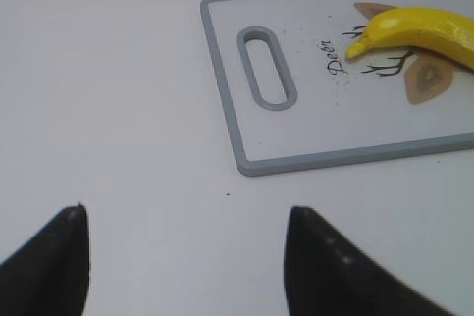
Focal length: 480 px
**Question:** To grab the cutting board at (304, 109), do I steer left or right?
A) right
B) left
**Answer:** A

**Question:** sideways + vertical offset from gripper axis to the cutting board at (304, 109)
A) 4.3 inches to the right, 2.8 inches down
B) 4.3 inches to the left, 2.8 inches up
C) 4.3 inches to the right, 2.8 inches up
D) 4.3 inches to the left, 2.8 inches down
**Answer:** A

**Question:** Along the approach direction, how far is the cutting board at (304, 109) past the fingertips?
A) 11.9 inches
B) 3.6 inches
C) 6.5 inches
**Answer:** A

